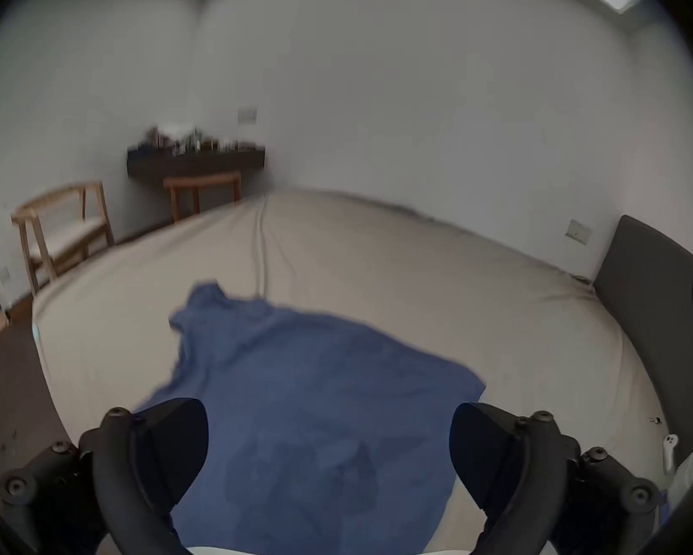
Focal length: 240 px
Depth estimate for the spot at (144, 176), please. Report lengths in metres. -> 1.150 metres
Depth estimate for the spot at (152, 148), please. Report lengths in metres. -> 1.179 metres
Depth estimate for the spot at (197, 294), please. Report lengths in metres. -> 0.423 metres
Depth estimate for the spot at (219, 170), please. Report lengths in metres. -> 1.164 metres
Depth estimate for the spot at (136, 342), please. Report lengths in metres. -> 0.309 metres
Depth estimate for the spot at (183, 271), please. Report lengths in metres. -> 0.511 metres
